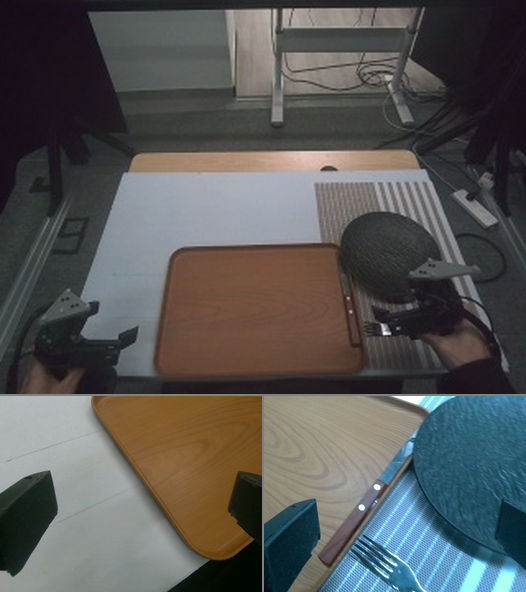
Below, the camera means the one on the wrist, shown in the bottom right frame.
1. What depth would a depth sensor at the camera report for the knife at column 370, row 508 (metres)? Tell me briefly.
Around 0.182 meters.
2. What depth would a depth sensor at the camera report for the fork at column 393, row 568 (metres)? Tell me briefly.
Around 0.164 meters.
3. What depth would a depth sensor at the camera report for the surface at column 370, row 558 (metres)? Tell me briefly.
Around 0.169 meters.
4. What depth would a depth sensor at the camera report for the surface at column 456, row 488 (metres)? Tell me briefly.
Around 0.177 meters.
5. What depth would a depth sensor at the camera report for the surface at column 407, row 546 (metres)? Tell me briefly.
Around 0.172 meters.
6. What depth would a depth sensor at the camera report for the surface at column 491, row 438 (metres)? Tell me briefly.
Around 0.209 meters.
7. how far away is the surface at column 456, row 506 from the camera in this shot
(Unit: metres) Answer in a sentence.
It's 0.167 meters away.
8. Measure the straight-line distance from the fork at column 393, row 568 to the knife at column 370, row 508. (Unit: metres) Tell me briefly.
roughly 0.062 meters
